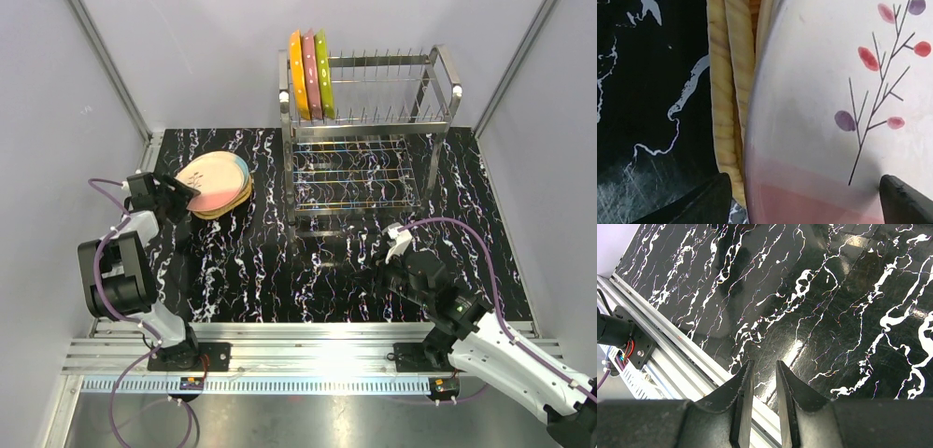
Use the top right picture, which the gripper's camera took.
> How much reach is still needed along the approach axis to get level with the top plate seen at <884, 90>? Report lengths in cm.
3.2 cm.
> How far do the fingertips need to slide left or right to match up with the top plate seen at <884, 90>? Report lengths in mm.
Right by 33 mm.
